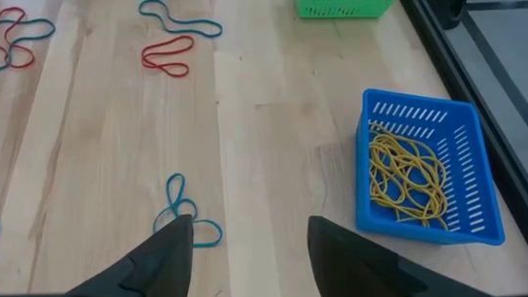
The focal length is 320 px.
From where the picture was taken, the blue basket @ (437, 121) is about 34.2 cm away.
The sideways correction needed to align the end effector with the blue basket @ (437, 121) is 22.6 cm right.
